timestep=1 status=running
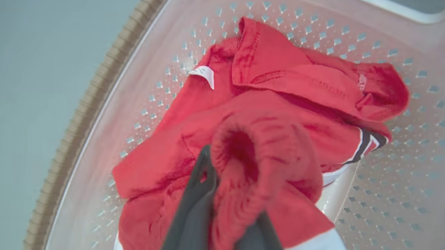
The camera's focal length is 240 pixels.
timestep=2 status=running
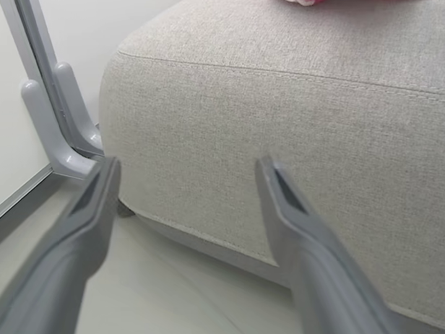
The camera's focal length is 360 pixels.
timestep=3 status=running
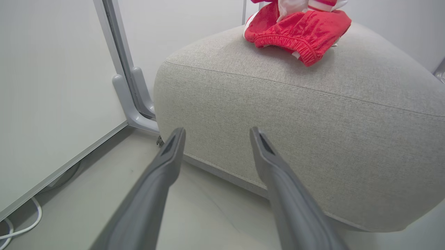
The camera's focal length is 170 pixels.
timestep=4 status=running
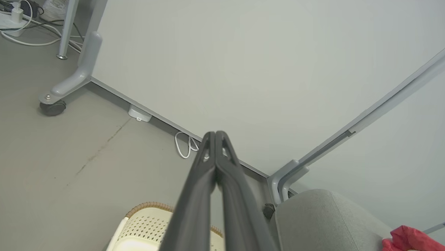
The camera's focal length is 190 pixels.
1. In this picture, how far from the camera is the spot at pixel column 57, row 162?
49.6 centimetres
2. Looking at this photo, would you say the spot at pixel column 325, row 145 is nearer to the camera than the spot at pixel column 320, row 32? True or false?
false
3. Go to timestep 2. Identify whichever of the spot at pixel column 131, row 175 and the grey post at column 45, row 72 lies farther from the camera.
the grey post at column 45, row 72
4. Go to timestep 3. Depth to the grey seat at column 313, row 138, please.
24.8 centimetres
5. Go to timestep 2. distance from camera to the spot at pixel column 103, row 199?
8.7 centimetres
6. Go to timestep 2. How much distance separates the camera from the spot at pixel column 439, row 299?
32.6 centimetres
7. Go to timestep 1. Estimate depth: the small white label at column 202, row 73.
22.5 centimetres
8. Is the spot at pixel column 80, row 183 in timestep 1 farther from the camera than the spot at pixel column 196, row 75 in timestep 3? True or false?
false
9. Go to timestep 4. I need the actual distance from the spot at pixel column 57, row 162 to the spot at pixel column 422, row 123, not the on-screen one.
134.3 centimetres
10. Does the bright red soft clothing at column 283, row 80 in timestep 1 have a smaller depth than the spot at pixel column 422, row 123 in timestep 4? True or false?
true
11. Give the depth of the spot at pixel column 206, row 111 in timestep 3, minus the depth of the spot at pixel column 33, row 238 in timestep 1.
17.6 centimetres
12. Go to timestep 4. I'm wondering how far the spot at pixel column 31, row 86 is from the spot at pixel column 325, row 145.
117.1 centimetres
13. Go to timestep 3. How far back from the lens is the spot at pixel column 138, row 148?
60.5 centimetres
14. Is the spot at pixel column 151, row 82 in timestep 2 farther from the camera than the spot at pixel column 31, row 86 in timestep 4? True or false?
false
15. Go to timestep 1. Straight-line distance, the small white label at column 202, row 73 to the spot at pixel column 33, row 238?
17.9 centimetres
